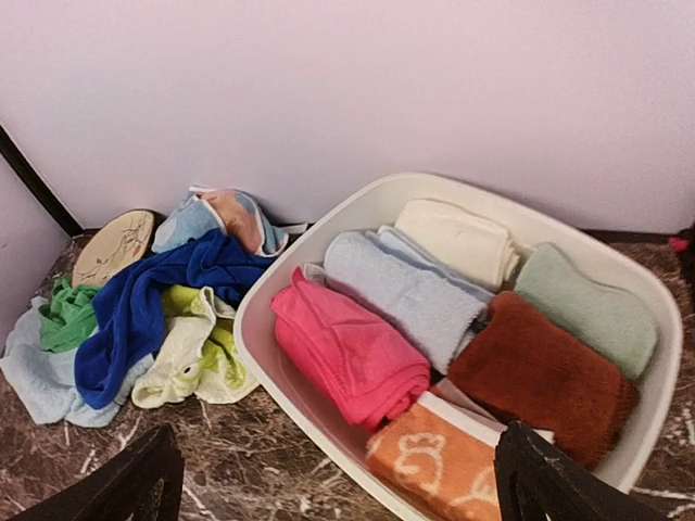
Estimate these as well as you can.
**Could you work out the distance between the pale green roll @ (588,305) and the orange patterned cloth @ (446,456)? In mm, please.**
About 173 millimetres

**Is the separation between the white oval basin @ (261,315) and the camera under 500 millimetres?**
Yes

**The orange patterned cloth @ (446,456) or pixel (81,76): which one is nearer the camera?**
The orange patterned cloth @ (446,456)

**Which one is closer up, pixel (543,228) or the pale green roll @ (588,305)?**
The pale green roll @ (588,305)

